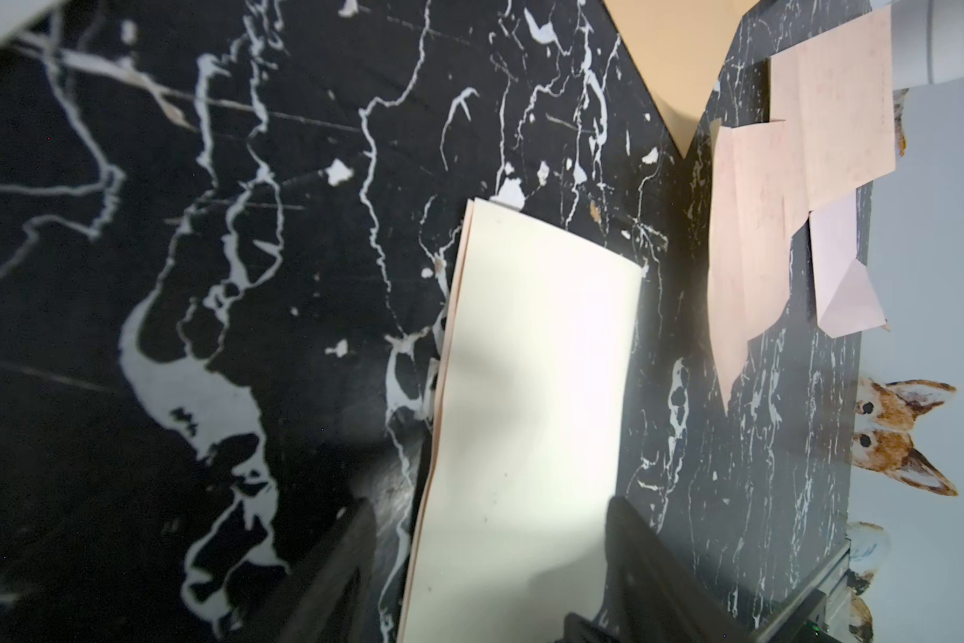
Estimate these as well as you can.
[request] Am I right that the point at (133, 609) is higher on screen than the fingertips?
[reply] no
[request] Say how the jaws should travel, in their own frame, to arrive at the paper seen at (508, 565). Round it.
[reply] right 0.01m; down 0.05m; forward 0.02m
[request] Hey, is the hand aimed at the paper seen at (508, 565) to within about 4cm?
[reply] no
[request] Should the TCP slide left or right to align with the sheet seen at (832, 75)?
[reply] right
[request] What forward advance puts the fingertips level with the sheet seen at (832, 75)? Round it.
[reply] roughly 0.31m
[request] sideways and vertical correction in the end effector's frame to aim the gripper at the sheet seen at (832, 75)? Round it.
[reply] right 0.30m; up 0.12m
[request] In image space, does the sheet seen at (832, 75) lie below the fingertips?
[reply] no
